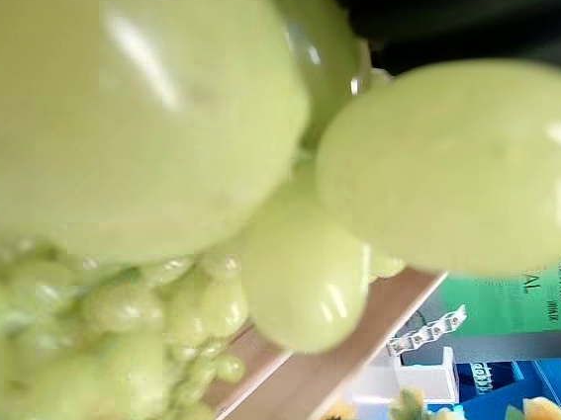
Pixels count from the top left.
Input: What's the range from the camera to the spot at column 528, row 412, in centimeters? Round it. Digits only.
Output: 18
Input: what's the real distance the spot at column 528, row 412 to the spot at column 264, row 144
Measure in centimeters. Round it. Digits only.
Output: 25
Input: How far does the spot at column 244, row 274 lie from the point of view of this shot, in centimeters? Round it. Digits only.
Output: 9
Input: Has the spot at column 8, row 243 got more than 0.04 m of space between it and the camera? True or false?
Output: true
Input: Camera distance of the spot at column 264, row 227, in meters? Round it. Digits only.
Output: 0.08
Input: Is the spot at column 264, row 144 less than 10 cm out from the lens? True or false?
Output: true
